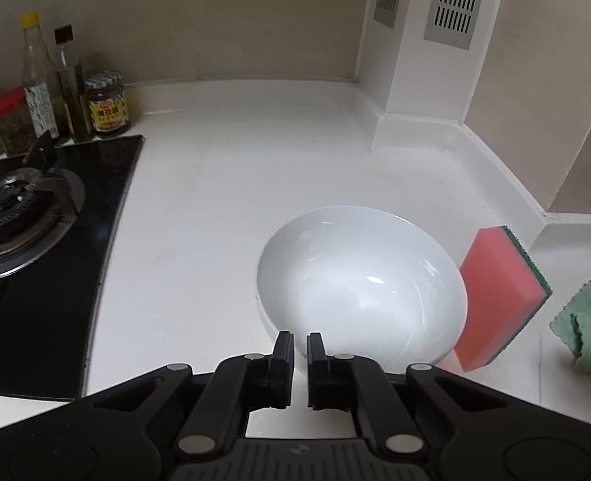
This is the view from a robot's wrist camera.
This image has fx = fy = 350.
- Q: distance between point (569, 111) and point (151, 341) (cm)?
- 51.5 centimeters
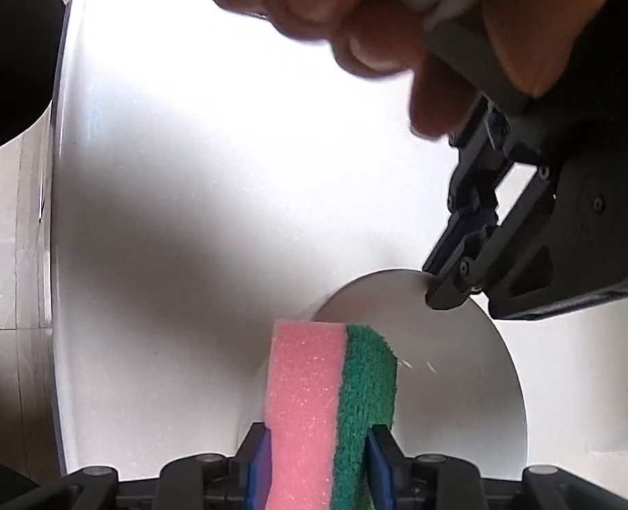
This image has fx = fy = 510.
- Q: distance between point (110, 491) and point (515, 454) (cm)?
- 23.3 centimeters
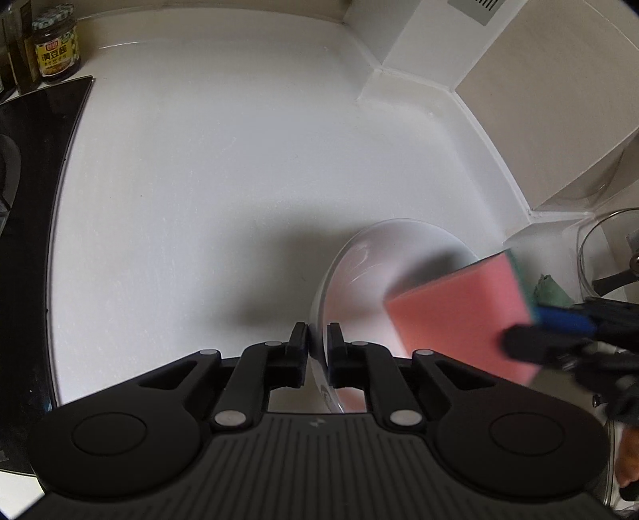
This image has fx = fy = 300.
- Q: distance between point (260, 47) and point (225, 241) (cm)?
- 37.3 centimeters
